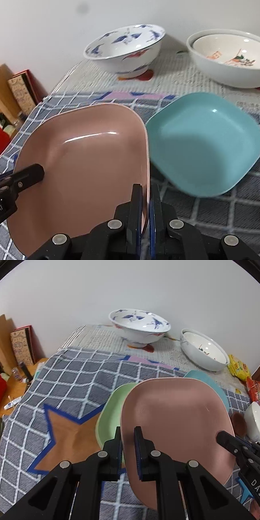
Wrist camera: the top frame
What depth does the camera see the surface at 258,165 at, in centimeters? 18.0 cm
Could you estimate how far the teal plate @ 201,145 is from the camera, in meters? 0.223 m
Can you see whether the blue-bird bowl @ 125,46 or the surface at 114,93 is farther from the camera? the blue-bird bowl @ 125,46
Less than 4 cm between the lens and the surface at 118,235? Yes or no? no
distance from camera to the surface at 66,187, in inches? 6.3 in
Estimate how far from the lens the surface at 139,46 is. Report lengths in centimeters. 41.4 cm
